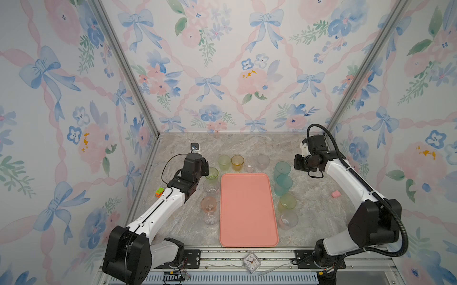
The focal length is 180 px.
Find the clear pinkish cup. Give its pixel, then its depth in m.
(288, 219), 0.865 m
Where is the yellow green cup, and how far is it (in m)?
(289, 201), 0.837 m
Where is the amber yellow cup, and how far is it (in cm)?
(235, 159), 104.7 cm
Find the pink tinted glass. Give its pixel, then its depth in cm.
(208, 203), 88.7 cm
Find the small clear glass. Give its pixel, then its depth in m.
(211, 218), 0.868 m
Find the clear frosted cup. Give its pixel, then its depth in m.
(250, 166), 1.061 m
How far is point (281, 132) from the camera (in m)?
1.29
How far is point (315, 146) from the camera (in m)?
0.69
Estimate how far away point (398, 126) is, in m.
0.74
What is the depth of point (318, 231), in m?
0.84
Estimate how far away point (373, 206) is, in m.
0.44
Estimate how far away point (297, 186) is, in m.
0.99
